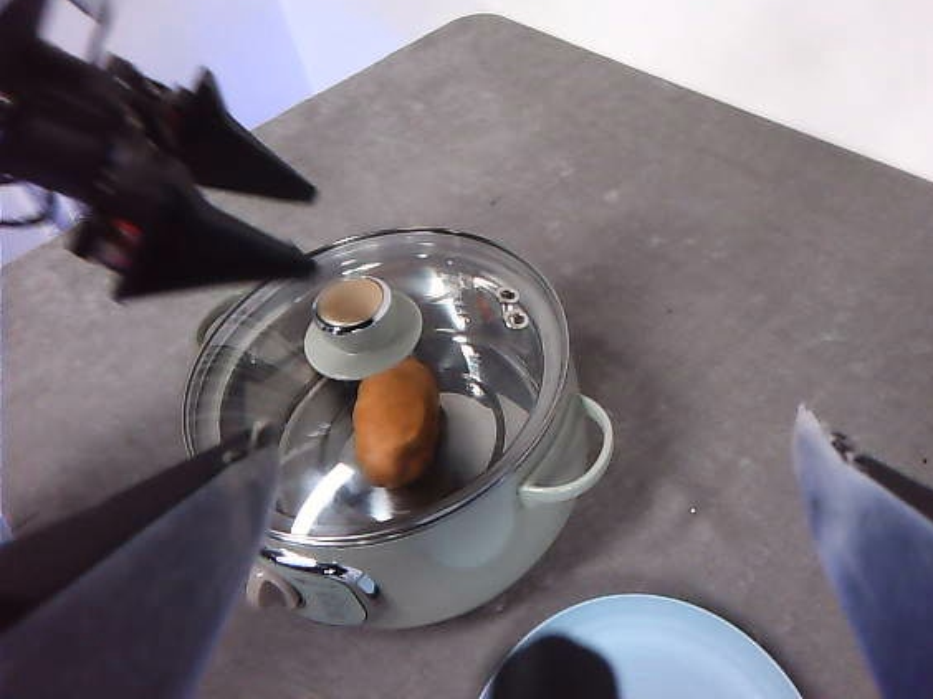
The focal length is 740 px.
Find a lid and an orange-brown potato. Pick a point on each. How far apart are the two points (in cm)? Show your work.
Lid: pixel (493, 342), depth ≈ 54.3 cm
Orange-brown potato: pixel (399, 408), depth ≈ 48.3 cm
Difference across the image ≈ 6.9 cm
Depth difference = 54.3 - 48.3 = 6.0 cm
Straight-line distance = √(difference across the image² + depth difference²) = √(6.9² + 6.0²) = 9.1 cm
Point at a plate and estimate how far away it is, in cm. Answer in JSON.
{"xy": [667, 648], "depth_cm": 45.8}
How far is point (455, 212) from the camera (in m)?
0.767
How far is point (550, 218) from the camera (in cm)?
74.7
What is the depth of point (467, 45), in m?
0.998
